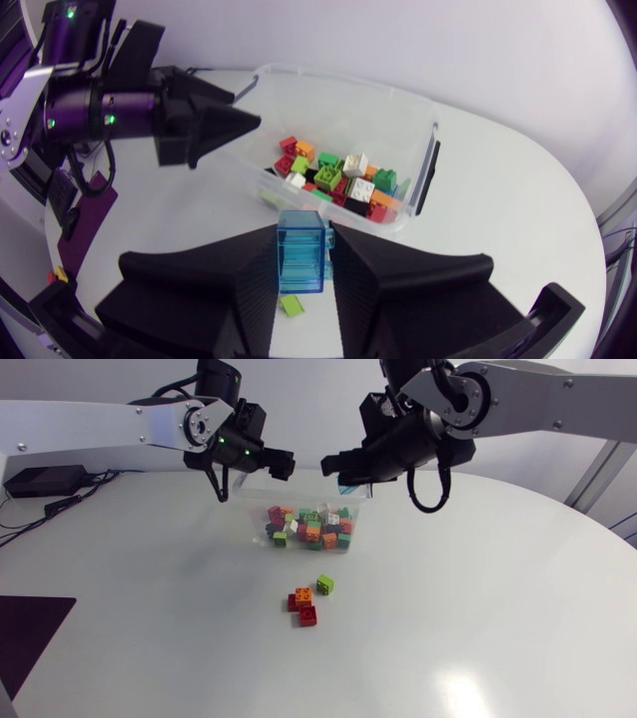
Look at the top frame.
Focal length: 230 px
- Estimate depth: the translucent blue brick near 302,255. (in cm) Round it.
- 9 cm
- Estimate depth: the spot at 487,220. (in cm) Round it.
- 31 cm
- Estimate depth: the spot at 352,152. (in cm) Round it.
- 37 cm
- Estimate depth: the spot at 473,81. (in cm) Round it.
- 42 cm
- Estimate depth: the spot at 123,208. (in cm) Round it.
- 42 cm
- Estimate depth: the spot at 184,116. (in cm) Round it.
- 14 cm
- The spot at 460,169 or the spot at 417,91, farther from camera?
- the spot at 417,91
